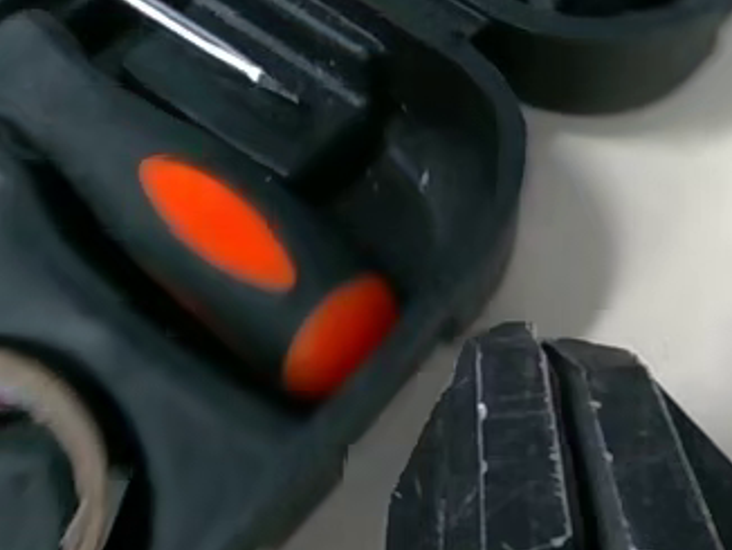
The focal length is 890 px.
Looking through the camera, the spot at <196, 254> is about 5.5 in away.
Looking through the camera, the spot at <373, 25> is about 6.0 in away.
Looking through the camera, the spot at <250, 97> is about 6.3 in away.
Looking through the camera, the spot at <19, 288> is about 5.7 in away.
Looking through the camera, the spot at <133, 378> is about 5.3 in away.
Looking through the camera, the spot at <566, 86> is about 6.1 in away.
